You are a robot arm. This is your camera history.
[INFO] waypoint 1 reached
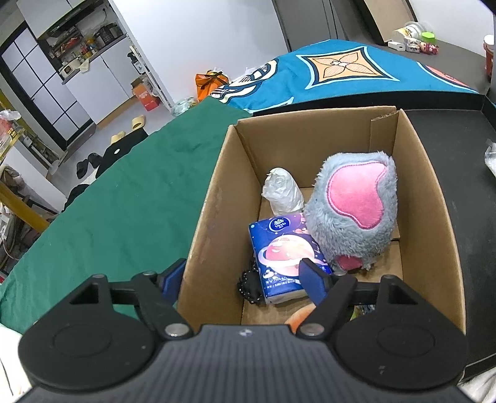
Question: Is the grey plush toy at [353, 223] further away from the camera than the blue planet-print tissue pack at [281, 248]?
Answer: no

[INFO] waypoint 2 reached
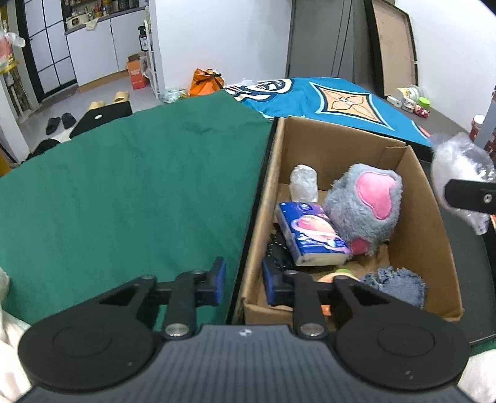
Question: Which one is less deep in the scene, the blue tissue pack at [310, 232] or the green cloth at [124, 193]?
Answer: blue tissue pack

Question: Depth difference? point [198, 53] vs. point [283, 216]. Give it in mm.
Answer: 906

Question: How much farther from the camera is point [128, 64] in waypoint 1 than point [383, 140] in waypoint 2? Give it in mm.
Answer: 1536

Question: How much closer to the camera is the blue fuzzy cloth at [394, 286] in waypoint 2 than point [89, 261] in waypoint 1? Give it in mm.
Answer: 166

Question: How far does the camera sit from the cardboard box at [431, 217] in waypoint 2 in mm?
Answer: 150

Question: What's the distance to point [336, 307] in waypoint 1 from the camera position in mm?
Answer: 69

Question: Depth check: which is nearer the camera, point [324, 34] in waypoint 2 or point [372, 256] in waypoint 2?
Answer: point [372, 256] in waypoint 2

